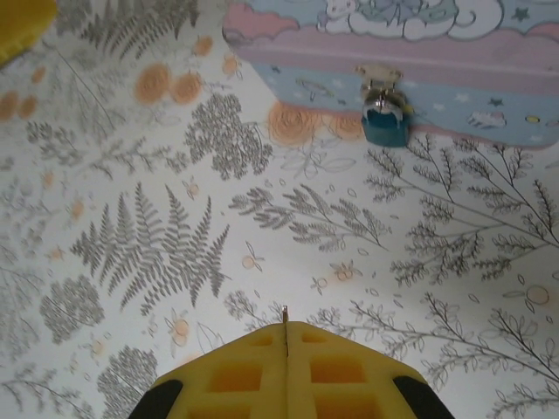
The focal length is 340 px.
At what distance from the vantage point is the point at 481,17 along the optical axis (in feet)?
0.424

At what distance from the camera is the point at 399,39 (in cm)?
14.0

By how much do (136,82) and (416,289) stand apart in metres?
0.288

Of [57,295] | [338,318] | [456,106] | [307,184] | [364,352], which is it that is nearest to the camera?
[364,352]

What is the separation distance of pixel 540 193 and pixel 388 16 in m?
0.118

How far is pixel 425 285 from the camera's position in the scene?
184mm

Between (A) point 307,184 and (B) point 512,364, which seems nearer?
(B) point 512,364

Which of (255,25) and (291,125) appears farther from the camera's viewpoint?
(291,125)

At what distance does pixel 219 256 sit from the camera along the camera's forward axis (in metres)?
0.236

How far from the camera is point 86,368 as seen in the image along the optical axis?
25.9 centimetres

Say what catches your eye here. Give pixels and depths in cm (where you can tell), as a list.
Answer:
- pale blue tin (472, 110): 16.0 cm
- small teal padlock (385, 124): 18.5 cm
- thin brownish-gold key (284, 317)

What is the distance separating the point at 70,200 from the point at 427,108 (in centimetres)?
30.3

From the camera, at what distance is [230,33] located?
0.580ft

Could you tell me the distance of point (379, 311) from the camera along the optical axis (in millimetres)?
190

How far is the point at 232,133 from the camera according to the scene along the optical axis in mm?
255

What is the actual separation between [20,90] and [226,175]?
12.13 inches

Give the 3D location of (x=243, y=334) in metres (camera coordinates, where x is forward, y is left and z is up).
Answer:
(0.217, 0.025, -0.080)

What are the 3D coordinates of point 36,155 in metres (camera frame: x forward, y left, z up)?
(0.344, 0.251, 0.054)
